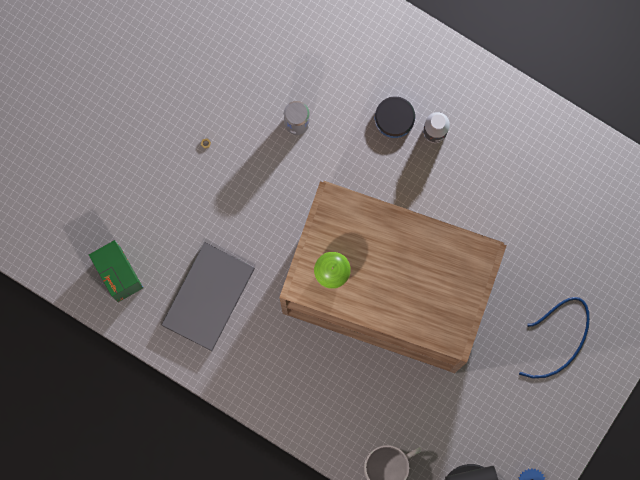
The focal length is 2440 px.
Question: the depth at the spot at pixel 246,398?
Answer: 5.10 metres.

Question: Find the distance between the spot at pixel 405,109 and the camera.
Answer: 5.13 metres.

Question: What is the distance between the camera and the can at 296,117?
Answer: 5.03 metres.

Question: How much distance separates the camera from the box at 116,271?
Answer: 4.97 metres.

